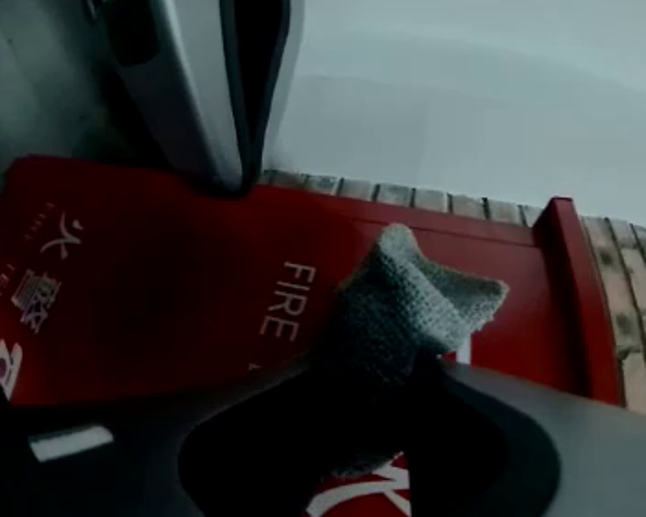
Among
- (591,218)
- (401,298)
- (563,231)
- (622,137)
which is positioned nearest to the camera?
(401,298)

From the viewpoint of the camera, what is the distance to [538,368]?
10.0 centimetres

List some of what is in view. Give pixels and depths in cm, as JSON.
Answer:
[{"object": "grey cloth", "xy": [408, 292], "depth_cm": 9.5}, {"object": "red fire extinguisher box", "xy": [143, 281], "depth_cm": 15.5}]

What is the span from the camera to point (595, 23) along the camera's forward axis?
6.97 inches

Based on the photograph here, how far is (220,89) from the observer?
2.86 inches

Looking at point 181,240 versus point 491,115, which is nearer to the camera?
point 181,240

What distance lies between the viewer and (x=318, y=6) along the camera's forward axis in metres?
0.340

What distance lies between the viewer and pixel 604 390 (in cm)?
7.9

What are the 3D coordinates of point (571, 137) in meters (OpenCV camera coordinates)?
(0.343, -0.164, 0.265)

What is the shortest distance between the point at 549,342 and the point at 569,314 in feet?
0.061

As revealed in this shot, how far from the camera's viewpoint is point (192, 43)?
57mm

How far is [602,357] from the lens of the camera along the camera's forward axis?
0.278ft

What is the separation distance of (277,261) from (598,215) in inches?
20.92

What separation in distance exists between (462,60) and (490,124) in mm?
103

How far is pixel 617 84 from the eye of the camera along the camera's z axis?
0.676 ft

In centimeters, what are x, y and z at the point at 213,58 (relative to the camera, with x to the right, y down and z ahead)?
(-3.3, -5.4, 6.5)

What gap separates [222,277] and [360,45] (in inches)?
14.89

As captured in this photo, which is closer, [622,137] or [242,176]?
[242,176]
